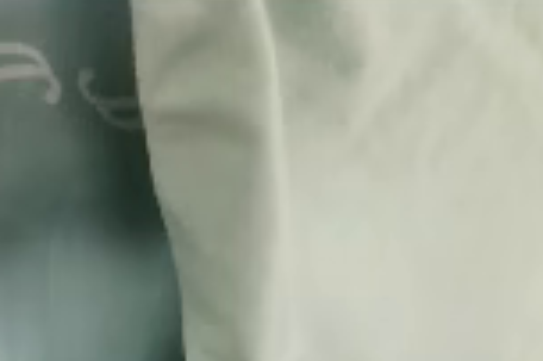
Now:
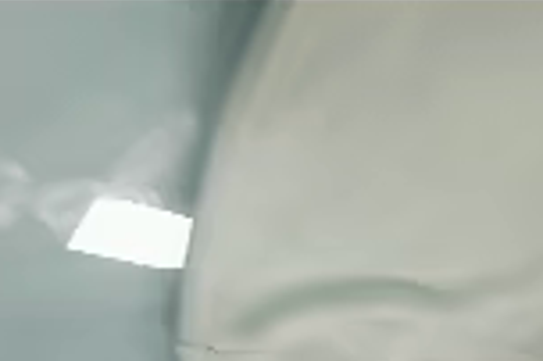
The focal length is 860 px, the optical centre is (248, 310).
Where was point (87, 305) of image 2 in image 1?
out of view
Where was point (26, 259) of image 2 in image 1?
out of view
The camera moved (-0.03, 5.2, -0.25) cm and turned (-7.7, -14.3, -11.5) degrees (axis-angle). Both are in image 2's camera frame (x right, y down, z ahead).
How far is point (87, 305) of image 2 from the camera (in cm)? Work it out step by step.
Same point in image 1: out of view, so can't triangulate
Depth ≈ 25.0 cm
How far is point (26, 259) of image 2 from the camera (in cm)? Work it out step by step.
Same point in image 1: out of view, so can't triangulate
Depth ≈ 23.0 cm
